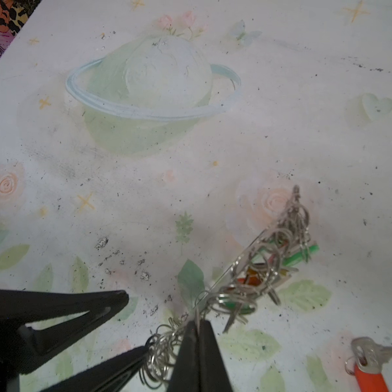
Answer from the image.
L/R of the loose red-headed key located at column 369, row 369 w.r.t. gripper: right
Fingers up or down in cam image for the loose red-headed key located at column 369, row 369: down
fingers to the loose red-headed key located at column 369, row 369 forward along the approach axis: 5.1 cm
